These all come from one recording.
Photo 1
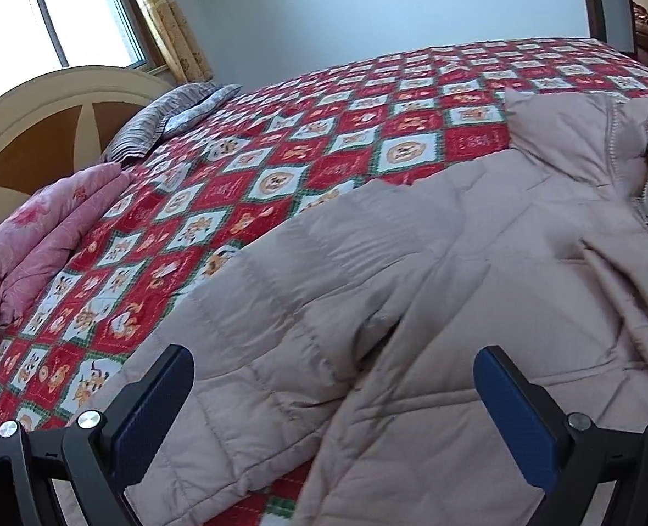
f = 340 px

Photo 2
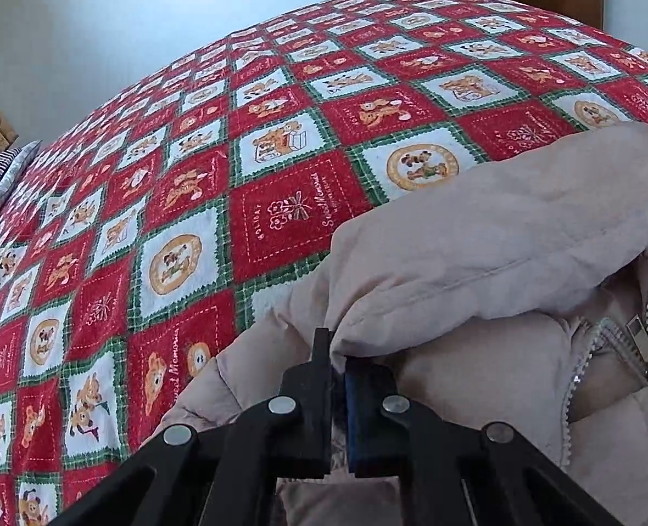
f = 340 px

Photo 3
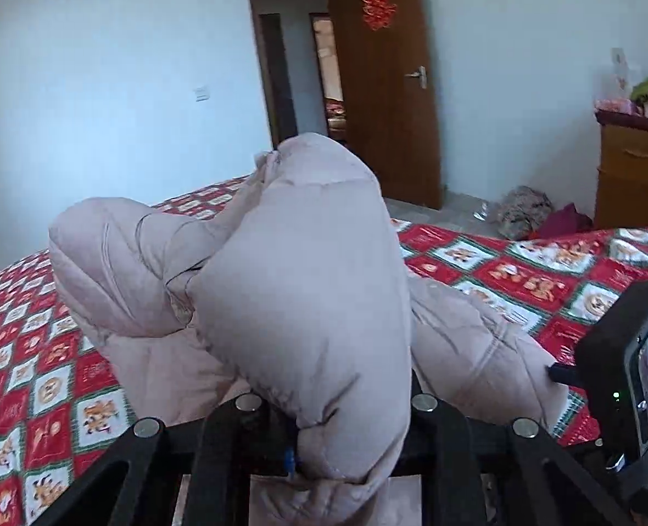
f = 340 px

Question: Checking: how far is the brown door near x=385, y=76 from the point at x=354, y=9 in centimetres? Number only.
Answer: 62.4

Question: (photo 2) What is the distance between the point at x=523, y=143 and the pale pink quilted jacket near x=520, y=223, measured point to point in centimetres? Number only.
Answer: 16.4

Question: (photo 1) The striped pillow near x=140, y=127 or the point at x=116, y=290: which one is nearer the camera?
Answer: point at x=116, y=290

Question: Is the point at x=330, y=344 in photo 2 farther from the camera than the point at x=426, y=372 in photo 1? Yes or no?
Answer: No

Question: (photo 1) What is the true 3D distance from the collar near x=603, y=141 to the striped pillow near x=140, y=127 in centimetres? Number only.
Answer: 127.0

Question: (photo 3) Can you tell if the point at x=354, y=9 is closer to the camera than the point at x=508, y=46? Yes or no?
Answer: No

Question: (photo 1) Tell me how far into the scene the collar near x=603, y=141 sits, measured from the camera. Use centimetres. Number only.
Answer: 20.2

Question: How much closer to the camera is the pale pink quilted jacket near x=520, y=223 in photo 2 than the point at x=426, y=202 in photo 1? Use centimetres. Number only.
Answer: 14.6

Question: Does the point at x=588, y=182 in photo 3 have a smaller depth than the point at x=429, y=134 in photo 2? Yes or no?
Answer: No

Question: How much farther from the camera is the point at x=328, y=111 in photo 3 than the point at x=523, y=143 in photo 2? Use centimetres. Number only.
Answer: 396.1

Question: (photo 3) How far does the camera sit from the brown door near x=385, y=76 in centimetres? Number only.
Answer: 214.0

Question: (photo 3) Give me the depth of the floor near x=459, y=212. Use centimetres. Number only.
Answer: 212.8

